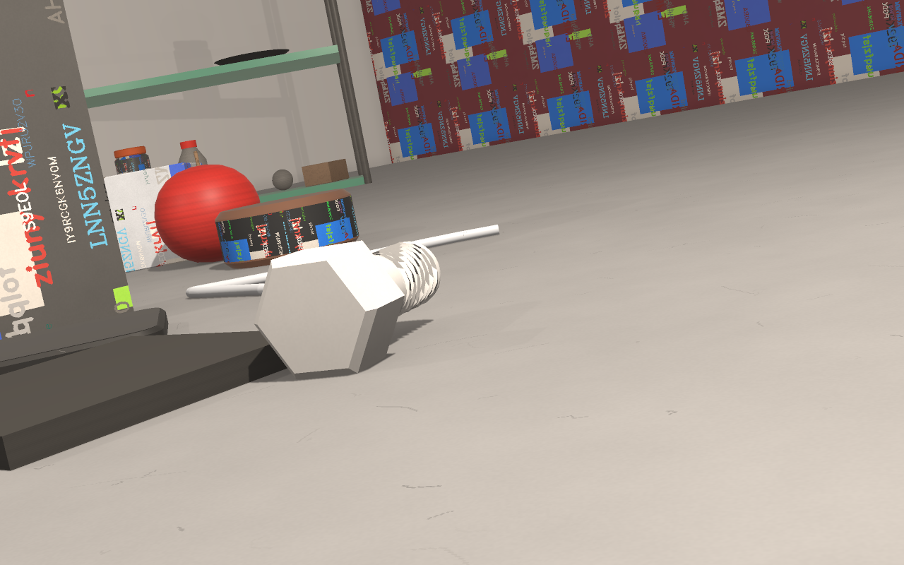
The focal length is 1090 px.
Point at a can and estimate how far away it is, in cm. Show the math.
Location: (285, 227)
Edge pixels: (219, 243), (355, 214)
Size in pixels = sqrt((355 - 219)**2 + (243 - 214)**2) = 139 px
Real size ~ 8.3 cm
Depth = focal length * real size / size in pixels = 1090 * 8.3 / 139 = 65.1 cm
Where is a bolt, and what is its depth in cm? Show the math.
Location: (342, 304)
Edge pixels: (342, 244), (354, 373)
Size in pixels = sqrt((354 - 342)**2 + (373 - 244)**2) = 130 px
Real size ~ 3.2 cm
Depth = focal length * real size / size in pixels = 1090 * 3.2 / 130 = 26.8 cm
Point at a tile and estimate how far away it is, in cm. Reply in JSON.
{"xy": [121, 388], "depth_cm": 26.7}
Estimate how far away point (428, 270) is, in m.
0.32
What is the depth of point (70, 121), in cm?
48.5
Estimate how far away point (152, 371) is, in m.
0.28
